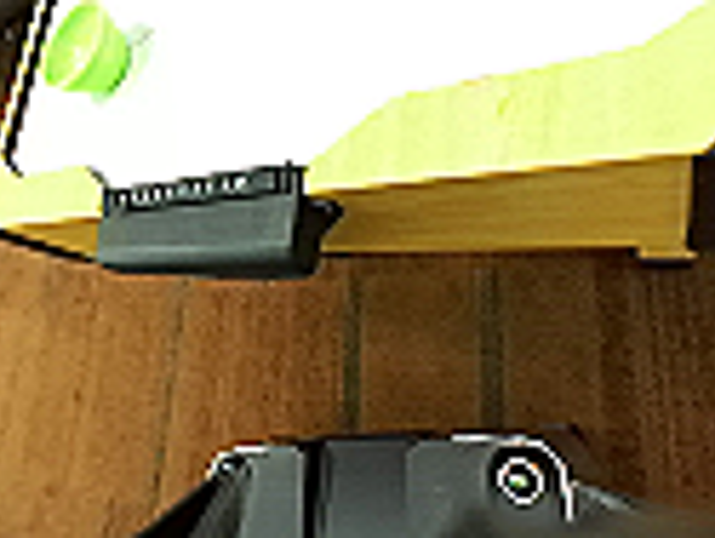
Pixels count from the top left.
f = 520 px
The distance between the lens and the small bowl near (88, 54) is 54.6 centimeters.
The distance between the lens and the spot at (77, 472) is 160.2 centimeters.
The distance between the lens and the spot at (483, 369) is 103.6 centimeters.
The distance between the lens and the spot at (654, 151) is 24.0 centimeters.
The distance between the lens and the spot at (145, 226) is 43.9 centimeters.
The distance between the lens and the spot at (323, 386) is 120.3 centimeters.
